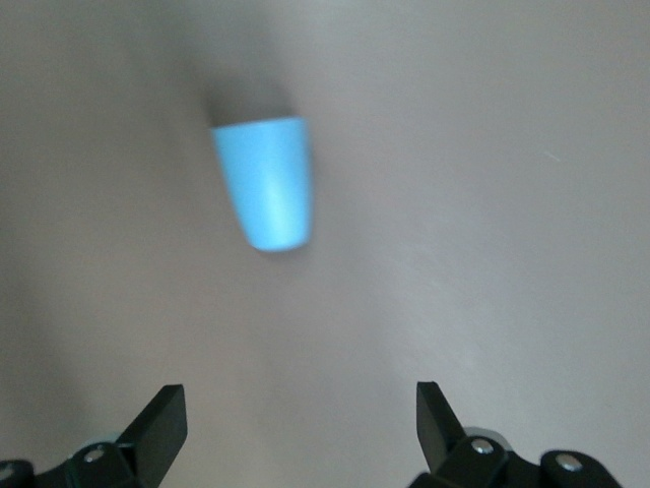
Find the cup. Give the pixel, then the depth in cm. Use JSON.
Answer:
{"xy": [264, 183], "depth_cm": 35.0}

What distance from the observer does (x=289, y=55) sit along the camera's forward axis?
0.356 meters

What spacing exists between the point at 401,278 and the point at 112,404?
1.156 ft

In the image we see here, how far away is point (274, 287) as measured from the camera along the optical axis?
40.5 cm

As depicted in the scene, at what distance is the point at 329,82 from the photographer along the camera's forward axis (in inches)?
14.17

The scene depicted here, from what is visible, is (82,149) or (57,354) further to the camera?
(57,354)

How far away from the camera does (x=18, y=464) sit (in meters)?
0.099

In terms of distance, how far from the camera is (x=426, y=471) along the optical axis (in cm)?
44.4

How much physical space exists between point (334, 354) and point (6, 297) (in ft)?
1.165

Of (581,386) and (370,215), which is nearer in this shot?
(370,215)

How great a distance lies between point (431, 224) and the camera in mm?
386

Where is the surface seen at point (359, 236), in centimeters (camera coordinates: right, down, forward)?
(3.1, -0.9, 39.1)

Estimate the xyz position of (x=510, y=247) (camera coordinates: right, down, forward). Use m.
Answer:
(0.182, 0.002, 0.389)

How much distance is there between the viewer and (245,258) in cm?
39.9

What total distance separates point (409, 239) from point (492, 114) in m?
0.138

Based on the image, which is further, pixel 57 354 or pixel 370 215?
pixel 57 354

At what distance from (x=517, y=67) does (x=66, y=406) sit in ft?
1.927

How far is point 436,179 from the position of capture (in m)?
0.376
